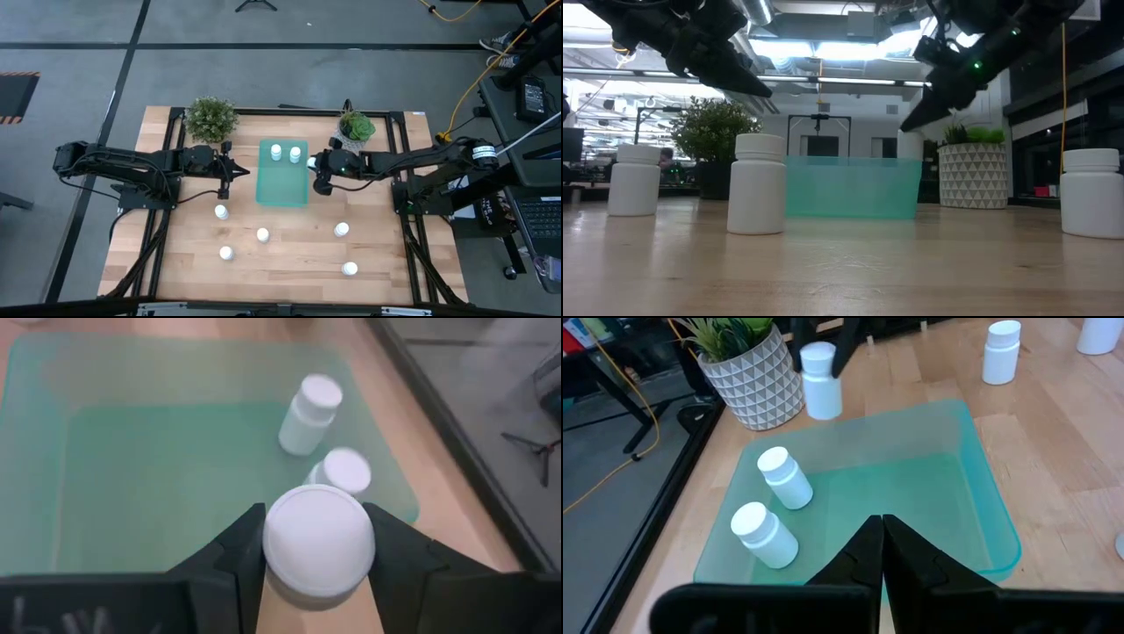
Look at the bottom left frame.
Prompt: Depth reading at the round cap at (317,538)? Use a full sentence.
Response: From the lens, the round cap at (317,538) is about 87 millimetres away.

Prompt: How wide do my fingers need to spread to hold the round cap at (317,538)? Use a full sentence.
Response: In reality, the round cap at (317,538) is 33 millimetres wide.

